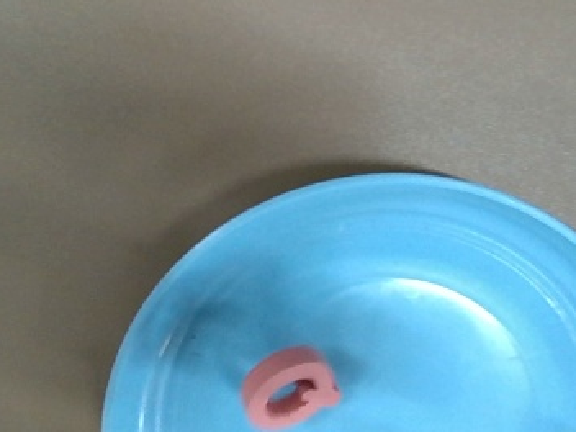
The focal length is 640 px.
- What depth would a depth sensor at the camera report for the point at (382, 226)? Report lengths in centimetres. Round it. Answer in a sentence.
- It's 21 cm away.
- depth of the point at (231, 315)
Report lengths in centimetres. Round it. Tell me briefly.
- Looks like 22 cm.
- Estimate the distance from the camera to the pinkish-red round letter at (288, 390). Report lengths in centimetres. Round it. Answer in a sentence.
- It's roughly 23 cm from the lens.
- Say the depth of the point at (377, 261). Report lengths in centimetres. Round it. Tell me briefly.
- About 22 cm.
- Judging from the image, how far is the pinkish-red round letter at (288, 390) from the point at (360, 424)? Report lengths in centimetres. Round it. Answer in a sentence.
- I'd say 3 cm.
- Tell me how far it is between the point at (382, 226) and the point at (558, 301). Report lengths in centimetres. Round it. Tell me briefly.
- Roughly 7 cm in a straight line.
